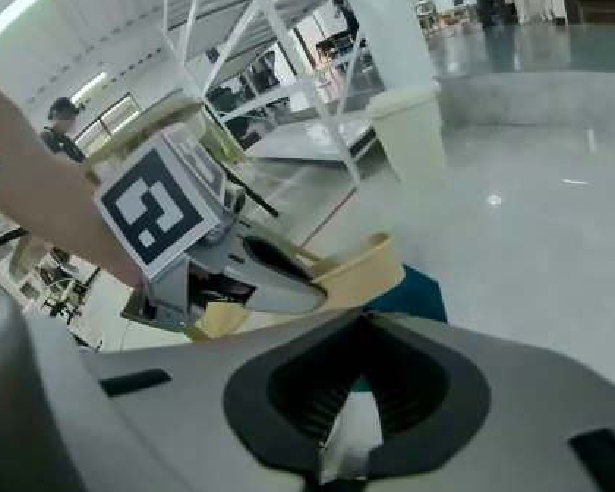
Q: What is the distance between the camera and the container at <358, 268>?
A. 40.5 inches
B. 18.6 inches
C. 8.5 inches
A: C
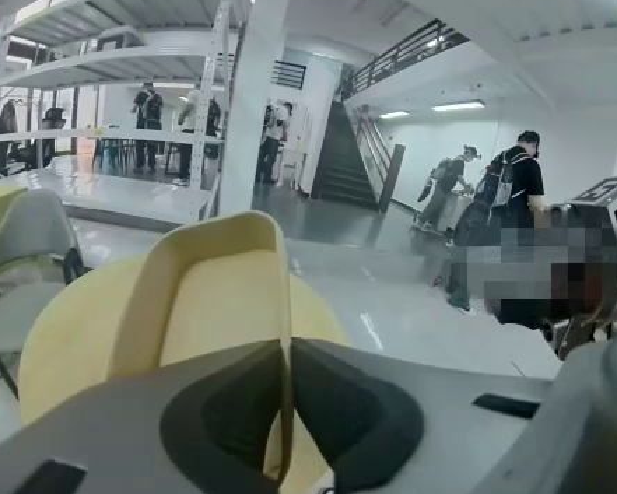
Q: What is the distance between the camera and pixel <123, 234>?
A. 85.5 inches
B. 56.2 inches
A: B
